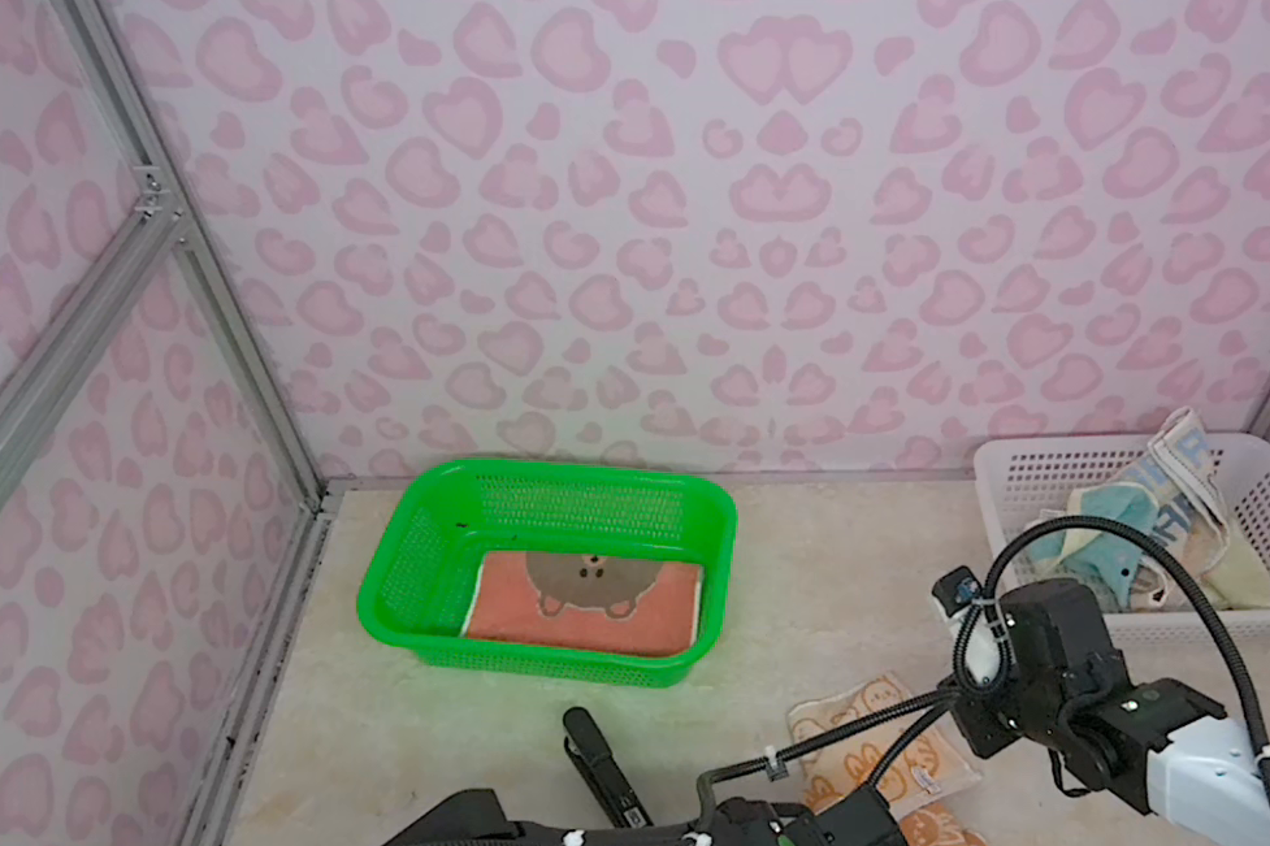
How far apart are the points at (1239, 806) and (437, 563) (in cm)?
85.9
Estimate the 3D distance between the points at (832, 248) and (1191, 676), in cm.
59.9
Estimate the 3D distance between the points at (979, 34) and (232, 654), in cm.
100.6
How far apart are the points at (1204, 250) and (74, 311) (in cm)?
108.0
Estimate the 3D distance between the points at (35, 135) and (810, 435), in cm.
81.8
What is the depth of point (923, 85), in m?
0.906
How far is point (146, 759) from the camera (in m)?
0.951
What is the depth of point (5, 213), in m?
0.764
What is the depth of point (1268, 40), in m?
0.873
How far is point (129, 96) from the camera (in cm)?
86.7
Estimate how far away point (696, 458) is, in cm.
125.0
